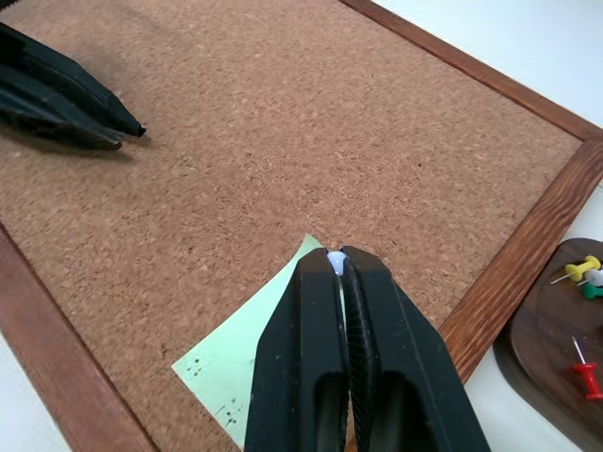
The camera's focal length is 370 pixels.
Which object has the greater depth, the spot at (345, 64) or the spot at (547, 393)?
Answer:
spot at (345, 64)
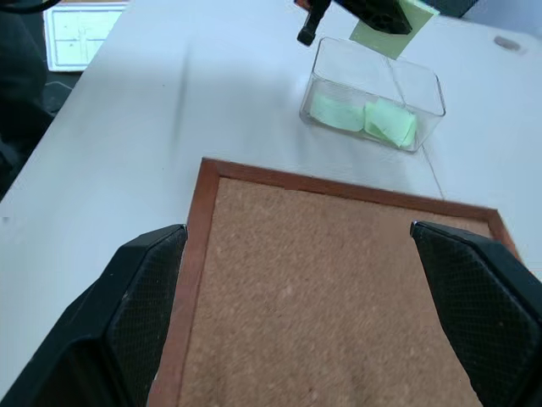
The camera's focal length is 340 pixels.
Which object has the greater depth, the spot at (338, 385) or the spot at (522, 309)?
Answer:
spot at (338, 385)
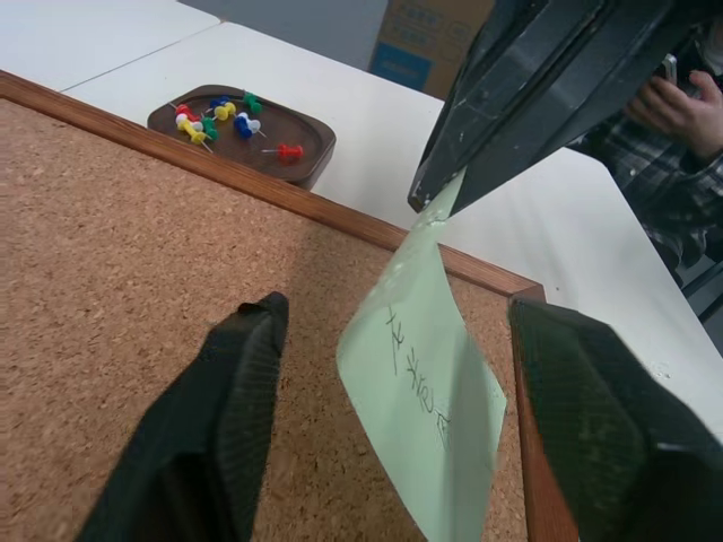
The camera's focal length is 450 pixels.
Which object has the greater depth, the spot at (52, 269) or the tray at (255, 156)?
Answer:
tray at (255, 156)
